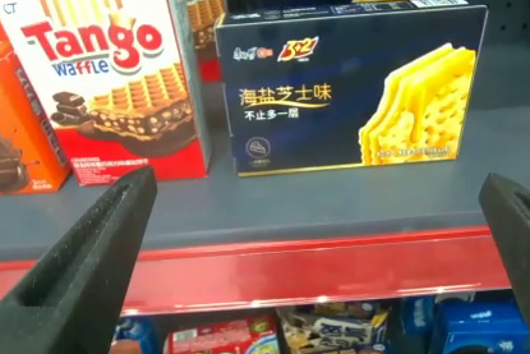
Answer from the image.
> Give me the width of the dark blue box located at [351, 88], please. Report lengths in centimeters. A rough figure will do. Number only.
10
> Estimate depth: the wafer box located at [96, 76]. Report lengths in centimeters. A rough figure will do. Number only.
23
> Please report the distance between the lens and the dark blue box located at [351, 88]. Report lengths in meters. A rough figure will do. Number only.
0.25
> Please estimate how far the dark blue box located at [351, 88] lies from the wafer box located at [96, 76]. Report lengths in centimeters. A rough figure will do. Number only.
15
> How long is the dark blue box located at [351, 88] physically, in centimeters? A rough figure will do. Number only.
15
